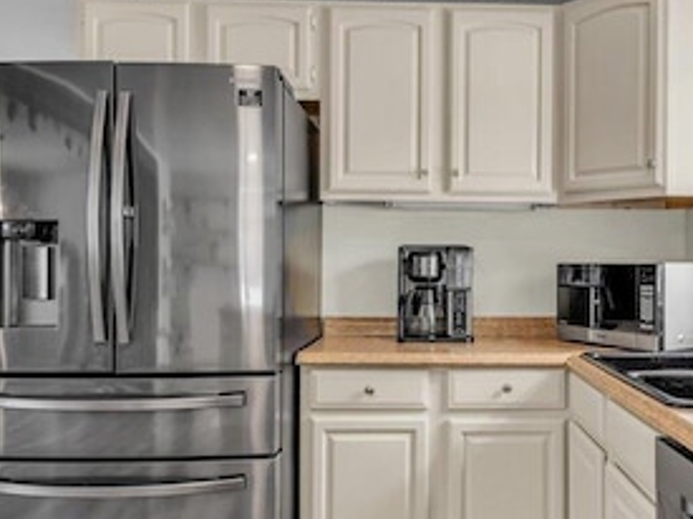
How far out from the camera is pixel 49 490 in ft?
7.60

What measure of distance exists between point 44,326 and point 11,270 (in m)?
0.19

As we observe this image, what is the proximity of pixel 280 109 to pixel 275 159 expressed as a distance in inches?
6.2

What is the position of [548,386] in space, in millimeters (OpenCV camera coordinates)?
(678, 426, 2387)

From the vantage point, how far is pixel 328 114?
114 inches

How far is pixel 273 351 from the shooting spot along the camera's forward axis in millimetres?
2301

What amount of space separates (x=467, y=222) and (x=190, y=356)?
1.34 metres

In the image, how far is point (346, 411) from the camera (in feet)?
8.21

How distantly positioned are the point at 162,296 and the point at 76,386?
366 millimetres

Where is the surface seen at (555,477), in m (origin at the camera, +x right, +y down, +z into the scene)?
(0.70, 0.73, 2.37)

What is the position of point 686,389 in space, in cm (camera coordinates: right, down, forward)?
(86, 33, 174)

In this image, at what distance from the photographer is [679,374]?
1804 mm

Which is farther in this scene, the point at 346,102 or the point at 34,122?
the point at 346,102

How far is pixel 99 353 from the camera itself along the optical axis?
2323 millimetres

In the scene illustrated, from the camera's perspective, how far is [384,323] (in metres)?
3.15

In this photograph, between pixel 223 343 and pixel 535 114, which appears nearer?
pixel 223 343

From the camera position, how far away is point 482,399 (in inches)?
95.6

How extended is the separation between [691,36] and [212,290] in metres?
1.78

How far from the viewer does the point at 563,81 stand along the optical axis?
9.10 ft

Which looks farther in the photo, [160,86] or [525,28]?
[525,28]

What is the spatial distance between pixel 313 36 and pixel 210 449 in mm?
1561
